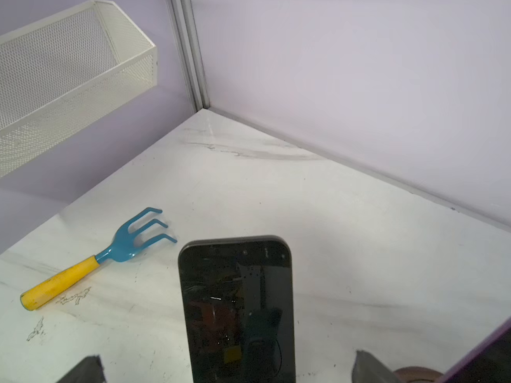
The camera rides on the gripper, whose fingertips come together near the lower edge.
how far the phone at (237, 272) from gripper fingers
(in millimetres) Answer in a sentence.
I estimate 72 mm.
